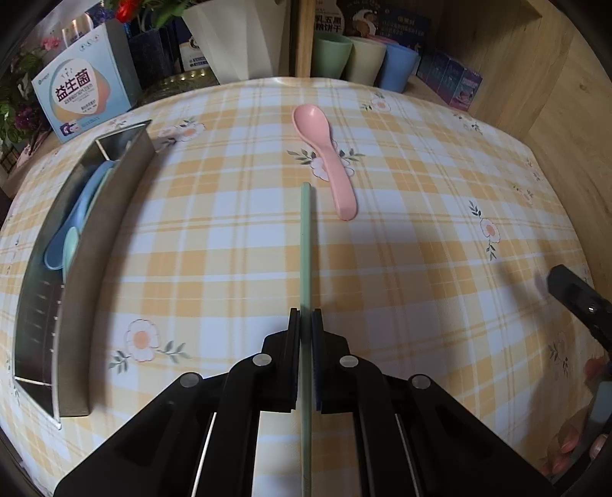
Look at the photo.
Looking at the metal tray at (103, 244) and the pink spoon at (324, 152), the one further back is the pink spoon.
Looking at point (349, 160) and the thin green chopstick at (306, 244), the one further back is point (349, 160).
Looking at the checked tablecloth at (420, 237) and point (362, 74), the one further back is point (362, 74).
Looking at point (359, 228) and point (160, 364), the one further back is point (359, 228).
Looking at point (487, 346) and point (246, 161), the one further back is point (246, 161).
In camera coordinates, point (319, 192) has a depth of 18.8 cm.
